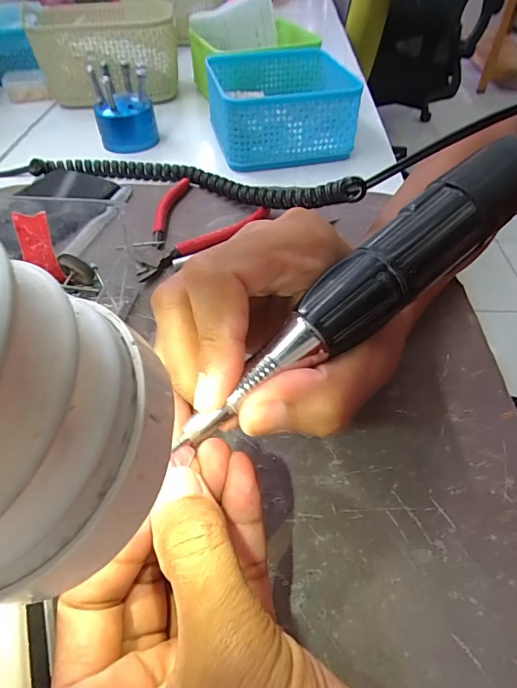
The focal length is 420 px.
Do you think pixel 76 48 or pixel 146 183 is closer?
pixel 146 183

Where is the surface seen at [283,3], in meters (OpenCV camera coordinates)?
(0.054, -0.741, 0.921)

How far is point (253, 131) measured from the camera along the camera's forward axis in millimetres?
379

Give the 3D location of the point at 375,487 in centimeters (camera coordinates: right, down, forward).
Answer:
(5.4, 6.6, 19.5)

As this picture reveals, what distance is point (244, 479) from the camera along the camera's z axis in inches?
5.73

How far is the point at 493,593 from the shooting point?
166mm

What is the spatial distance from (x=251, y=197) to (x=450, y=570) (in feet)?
0.93

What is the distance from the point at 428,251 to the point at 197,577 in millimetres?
119

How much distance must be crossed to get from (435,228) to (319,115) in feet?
0.96

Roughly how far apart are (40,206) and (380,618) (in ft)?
0.89

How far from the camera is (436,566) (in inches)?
6.81

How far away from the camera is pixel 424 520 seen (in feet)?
0.61

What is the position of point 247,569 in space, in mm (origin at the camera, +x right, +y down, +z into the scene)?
(-4, 75, 140)

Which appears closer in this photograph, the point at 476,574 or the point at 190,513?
the point at 190,513

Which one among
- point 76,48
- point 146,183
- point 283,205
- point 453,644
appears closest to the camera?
point 453,644

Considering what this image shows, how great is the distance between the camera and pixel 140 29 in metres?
0.46

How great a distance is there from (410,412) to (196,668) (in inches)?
6.39

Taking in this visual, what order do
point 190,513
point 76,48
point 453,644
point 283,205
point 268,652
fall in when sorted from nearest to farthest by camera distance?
point 268,652
point 190,513
point 453,644
point 283,205
point 76,48

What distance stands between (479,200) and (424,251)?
0.03 metres

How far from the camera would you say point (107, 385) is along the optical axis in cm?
7.7

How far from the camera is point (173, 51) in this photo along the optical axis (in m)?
0.49

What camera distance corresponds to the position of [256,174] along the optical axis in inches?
15.61

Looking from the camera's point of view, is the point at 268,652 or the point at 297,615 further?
the point at 297,615
